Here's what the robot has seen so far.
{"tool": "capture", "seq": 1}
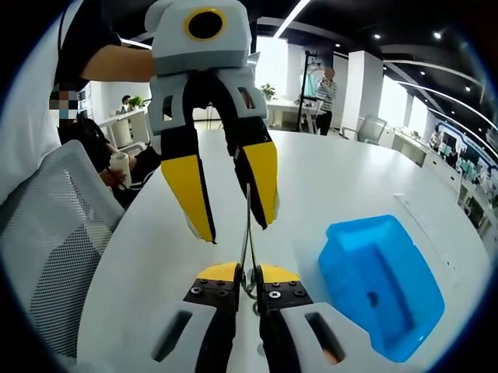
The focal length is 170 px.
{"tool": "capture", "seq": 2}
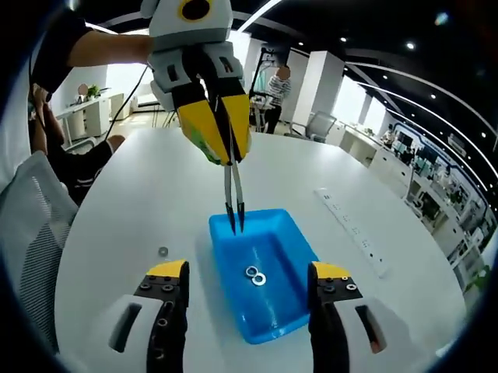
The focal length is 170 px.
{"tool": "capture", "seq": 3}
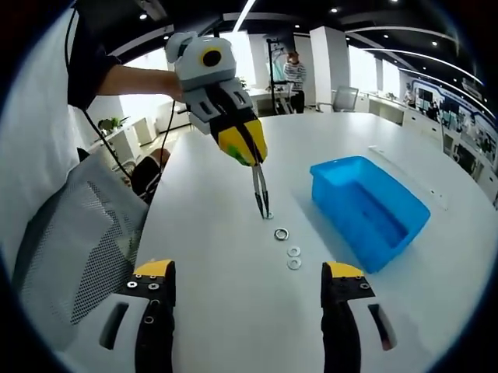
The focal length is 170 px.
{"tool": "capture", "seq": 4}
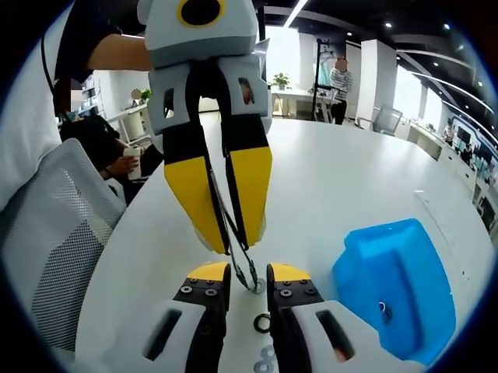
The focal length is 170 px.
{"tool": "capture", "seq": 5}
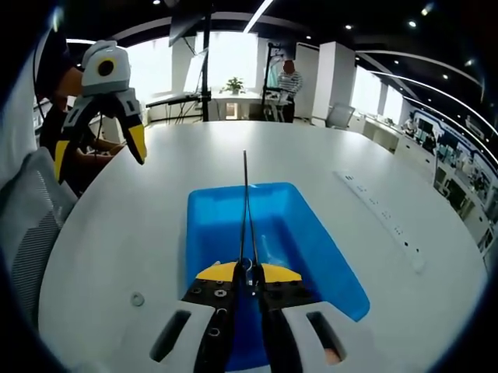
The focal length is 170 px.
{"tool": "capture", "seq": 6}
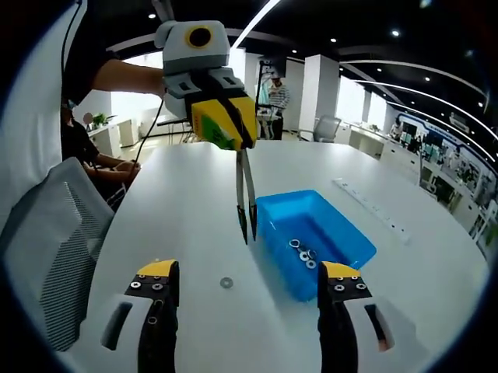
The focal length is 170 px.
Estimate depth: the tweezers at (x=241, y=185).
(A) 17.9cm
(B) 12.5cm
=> (B)
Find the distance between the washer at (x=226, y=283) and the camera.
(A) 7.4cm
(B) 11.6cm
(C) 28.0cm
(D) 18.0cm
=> (D)
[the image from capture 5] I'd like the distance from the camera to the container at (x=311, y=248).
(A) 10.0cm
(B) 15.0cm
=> (B)
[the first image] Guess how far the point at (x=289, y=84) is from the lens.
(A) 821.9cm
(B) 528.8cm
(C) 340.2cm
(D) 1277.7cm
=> (C)
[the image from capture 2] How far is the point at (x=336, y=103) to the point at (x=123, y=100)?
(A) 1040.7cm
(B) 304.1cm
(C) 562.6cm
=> (C)
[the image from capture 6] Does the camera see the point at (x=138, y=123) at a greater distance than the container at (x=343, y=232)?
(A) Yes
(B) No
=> (A)
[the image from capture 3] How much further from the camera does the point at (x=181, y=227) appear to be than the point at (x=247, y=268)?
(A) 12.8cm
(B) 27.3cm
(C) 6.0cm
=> (C)
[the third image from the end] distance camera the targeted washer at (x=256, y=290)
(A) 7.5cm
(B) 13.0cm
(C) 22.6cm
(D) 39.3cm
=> (B)
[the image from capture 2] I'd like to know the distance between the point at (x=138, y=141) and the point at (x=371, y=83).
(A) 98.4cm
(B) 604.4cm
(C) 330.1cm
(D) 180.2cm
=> (B)
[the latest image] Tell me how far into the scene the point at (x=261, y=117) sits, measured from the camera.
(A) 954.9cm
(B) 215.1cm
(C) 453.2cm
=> (B)
